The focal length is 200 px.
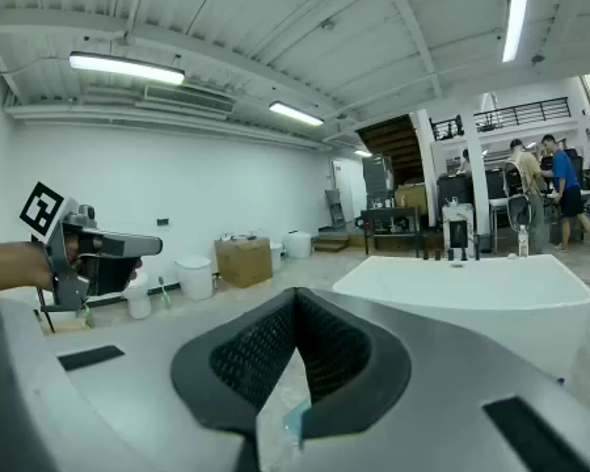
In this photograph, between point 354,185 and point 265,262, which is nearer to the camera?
point 265,262

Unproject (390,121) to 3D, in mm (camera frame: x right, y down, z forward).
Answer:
(2168, -2512, 3685)

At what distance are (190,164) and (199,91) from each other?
48.92 inches

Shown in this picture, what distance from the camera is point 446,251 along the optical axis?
106.34 inches

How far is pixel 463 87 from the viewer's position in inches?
82.83

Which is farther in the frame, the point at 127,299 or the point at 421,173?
the point at 421,173

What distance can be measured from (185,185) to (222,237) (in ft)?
3.490

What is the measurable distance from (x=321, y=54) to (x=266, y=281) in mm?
3265

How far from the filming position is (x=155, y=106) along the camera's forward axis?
1953 millimetres

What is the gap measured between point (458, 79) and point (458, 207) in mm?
2219

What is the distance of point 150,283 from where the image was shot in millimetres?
2659

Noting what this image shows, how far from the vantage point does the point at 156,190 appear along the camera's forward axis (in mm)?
2630

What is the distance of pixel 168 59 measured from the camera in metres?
1.462

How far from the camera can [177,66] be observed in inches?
62.57

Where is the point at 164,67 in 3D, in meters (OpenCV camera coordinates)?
(-1.326, -1.574, 1.297)

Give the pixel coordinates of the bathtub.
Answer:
[477,294]

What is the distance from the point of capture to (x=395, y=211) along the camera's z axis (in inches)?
124.47

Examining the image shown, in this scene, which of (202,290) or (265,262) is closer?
(202,290)
